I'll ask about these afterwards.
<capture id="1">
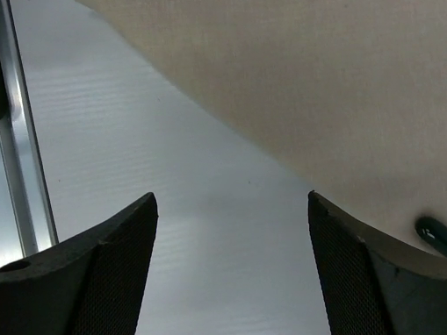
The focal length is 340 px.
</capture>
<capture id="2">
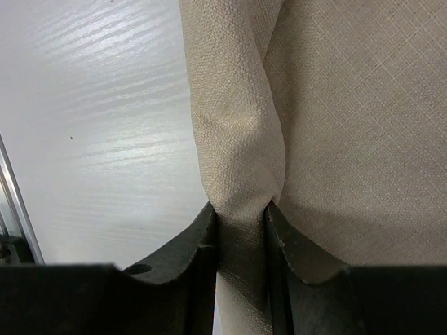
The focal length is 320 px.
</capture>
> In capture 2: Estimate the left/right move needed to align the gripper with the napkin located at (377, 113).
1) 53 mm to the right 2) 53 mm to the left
1)
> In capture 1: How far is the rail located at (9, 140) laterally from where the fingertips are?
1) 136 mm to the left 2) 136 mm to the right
1)
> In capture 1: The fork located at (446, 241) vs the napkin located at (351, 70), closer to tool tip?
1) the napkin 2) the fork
1)
